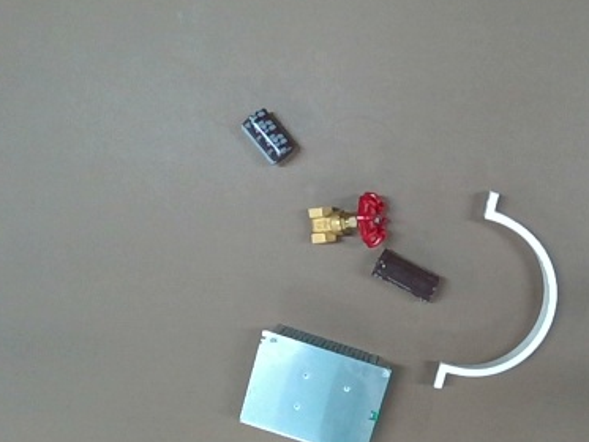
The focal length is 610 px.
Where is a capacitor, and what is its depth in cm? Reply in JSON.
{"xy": [272, 136], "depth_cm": 57.6}
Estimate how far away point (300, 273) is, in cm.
61.7
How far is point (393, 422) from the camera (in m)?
0.635
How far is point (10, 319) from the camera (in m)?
0.642
